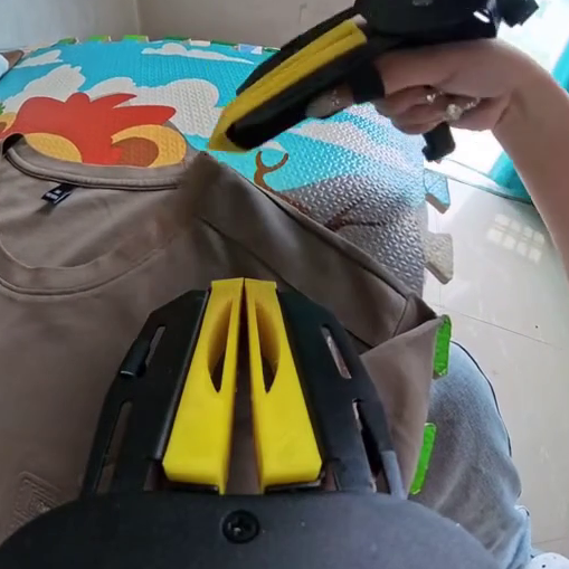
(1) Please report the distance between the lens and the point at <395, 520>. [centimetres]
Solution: 4.8 centimetres
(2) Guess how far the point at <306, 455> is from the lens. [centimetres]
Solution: 6.5 centimetres
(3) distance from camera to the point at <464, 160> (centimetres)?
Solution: 151.2 centimetres
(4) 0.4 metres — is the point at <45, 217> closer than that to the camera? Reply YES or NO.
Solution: YES
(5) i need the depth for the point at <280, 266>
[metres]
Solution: 0.233 metres
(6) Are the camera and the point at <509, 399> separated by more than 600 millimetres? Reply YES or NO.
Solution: YES
